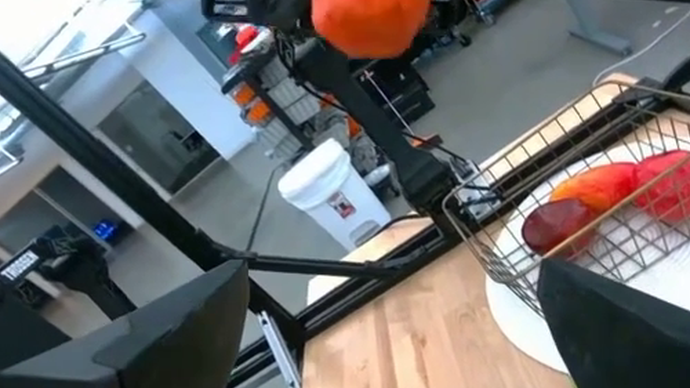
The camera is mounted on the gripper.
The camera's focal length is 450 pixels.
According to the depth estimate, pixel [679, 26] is 2.23 m from the camera.
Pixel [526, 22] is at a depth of 3.63 m.
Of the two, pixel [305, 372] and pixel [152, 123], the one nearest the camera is pixel [305, 372].
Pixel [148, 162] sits 5.56 m from the camera.
